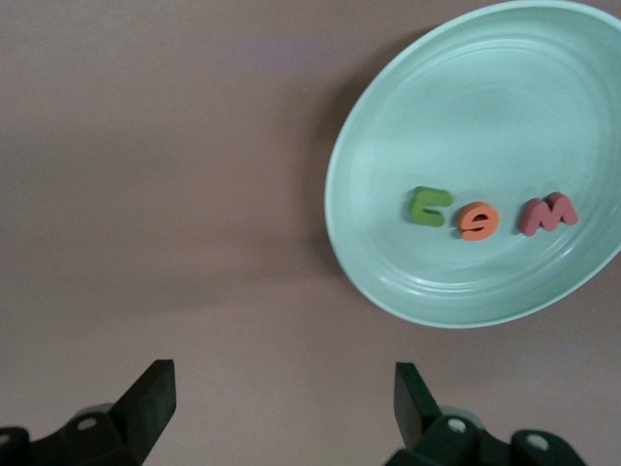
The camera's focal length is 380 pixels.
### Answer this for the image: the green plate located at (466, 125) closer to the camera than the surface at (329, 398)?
Yes.

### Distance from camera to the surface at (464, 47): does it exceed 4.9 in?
Yes.

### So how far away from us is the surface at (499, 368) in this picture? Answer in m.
About 0.320 m.

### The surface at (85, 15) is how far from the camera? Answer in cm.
About 19.2 cm.

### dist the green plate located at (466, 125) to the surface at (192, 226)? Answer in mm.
About 183 mm.

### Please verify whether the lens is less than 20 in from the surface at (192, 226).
Yes.

